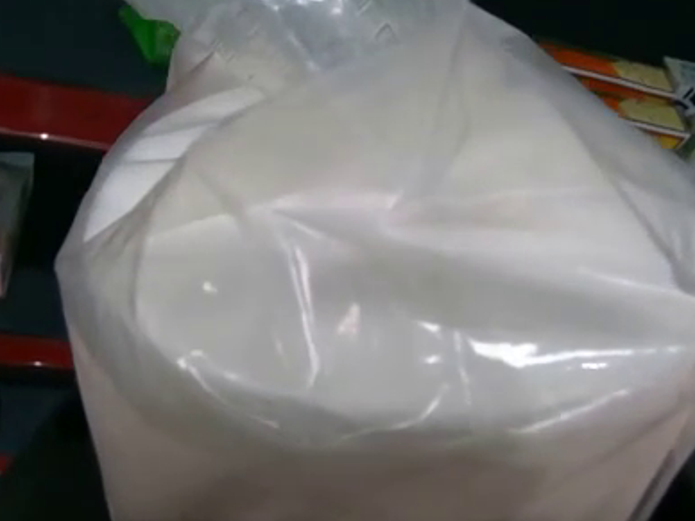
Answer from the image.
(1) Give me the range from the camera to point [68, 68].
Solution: Point [68, 68] lies at roughly 38.8 centimeters from the camera.
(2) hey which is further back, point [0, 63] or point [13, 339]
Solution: Of point [0, 63] and point [13, 339], the more remote from the camera is point [13, 339].
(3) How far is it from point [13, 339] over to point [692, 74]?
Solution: In the real scene, point [13, 339] and point [692, 74] are separated by 76.0 centimeters, point to point.
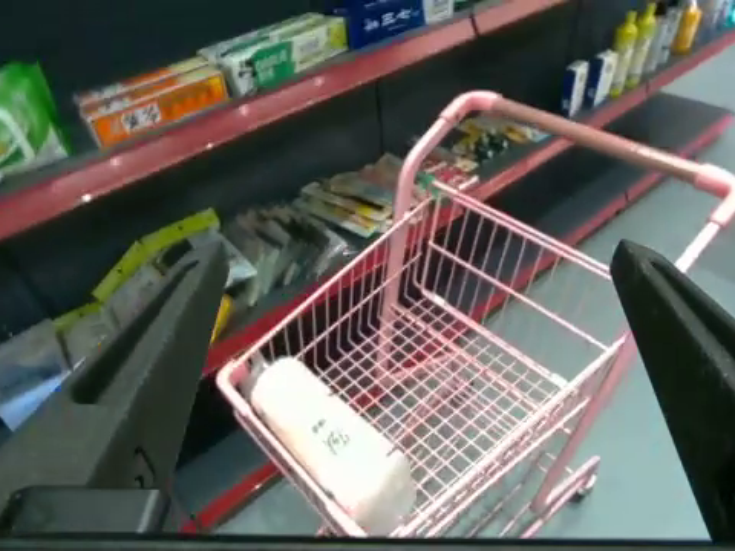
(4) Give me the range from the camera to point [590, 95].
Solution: Point [590, 95] lies at roughly 139.6 centimeters from the camera.
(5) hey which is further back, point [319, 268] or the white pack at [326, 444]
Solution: Of point [319, 268] and the white pack at [326, 444], the more remote from the camera is point [319, 268].
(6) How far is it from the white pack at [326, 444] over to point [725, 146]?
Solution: In the real scene, the white pack at [326, 444] and point [725, 146] are separated by 227.4 centimeters, point to point.
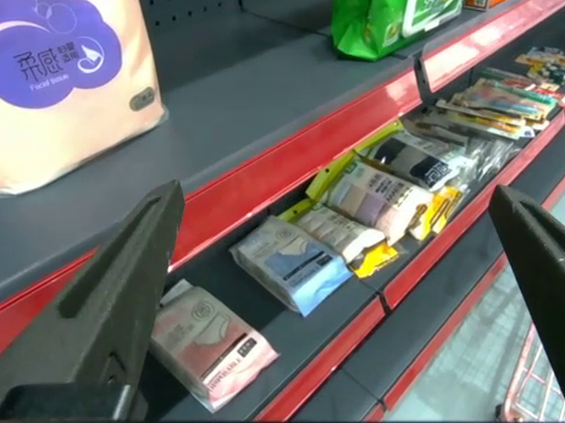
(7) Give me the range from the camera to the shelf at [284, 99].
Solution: The shelf at [284, 99] lies at roughly 36.2 centimeters from the camera.
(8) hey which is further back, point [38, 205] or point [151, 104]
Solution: Of point [38, 205] and point [151, 104], the more remote from the camera is point [151, 104].
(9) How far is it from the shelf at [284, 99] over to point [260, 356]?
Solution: In the real scene, the shelf at [284, 99] and point [260, 356] are separated by 39.6 centimeters, point to point.
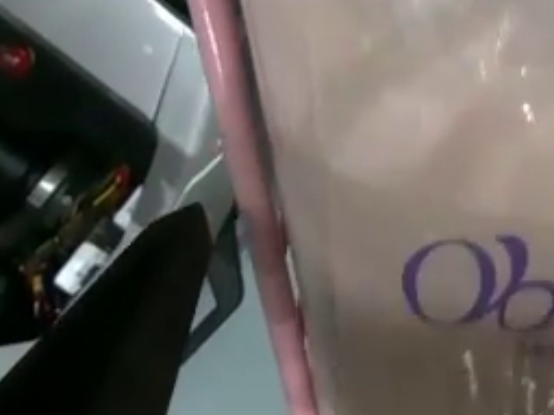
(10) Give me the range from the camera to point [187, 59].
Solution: Point [187, 59] lies at roughly 61.3 centimeters from the camera.
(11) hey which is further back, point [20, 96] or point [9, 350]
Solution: Of point [20, 96] and point [9, 350], the more remote from the camera is point [9, 350].
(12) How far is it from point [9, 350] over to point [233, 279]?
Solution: In the real scene, point [9, 350] and point [233, 279] are separated by 22.5 centimeters, point to point.
